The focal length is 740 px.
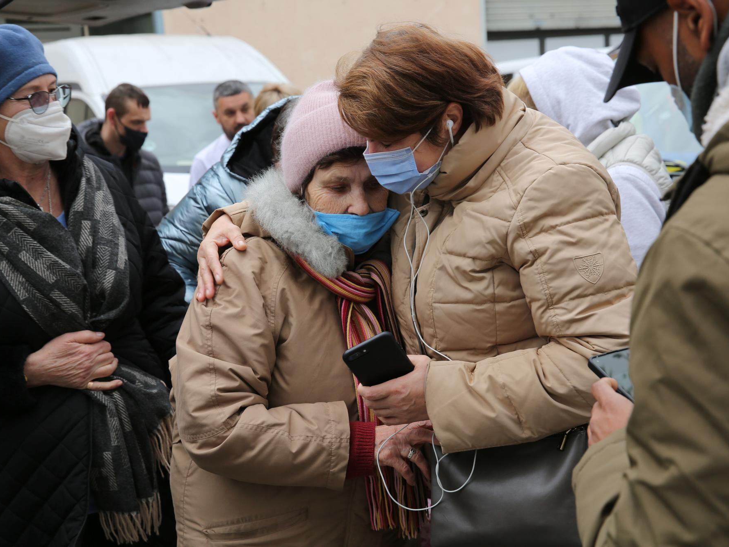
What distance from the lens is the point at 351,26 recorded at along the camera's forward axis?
1178 centimetres

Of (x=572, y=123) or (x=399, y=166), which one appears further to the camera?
(x=572, y=123)

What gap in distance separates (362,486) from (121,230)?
1281 millimetres

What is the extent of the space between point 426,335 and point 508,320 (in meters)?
0.22

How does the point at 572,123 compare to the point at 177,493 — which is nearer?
the point at 177,493

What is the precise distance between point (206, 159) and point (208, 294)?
3.65 meters

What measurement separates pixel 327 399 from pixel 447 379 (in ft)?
1.32

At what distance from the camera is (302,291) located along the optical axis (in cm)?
197

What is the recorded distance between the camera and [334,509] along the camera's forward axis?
2049 mm

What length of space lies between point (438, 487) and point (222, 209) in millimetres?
1006

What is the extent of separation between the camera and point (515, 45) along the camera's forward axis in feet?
42.2

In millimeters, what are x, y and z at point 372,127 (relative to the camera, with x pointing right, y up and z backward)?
(19, 358, -1820)

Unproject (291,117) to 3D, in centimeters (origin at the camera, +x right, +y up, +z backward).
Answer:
(-21, 44, -210)

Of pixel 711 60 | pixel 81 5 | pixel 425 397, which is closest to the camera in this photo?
pixel 711 60

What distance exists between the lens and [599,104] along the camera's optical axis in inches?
111

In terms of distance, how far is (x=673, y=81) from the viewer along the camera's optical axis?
1245mm

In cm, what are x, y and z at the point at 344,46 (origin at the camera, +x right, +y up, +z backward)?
(-31, 356, -1164)

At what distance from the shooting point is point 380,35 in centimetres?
188

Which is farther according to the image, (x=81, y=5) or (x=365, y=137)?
(x=81, y=5)

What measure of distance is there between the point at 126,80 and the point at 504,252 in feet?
19.6

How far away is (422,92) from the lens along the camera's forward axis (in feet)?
5.82

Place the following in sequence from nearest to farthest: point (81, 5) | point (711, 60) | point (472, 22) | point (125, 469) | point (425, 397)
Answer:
point (711, 60)
point (425, 397)
point (125, 469)
point (81, 5)
point (472, 22)

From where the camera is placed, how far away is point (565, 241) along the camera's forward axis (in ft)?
5.37
